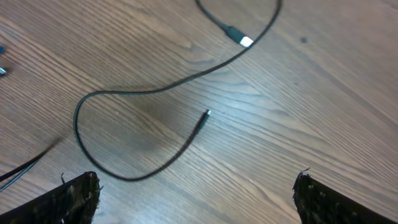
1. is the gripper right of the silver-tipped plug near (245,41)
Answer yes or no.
No.
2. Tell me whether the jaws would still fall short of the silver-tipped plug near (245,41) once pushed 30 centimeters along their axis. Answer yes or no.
No.
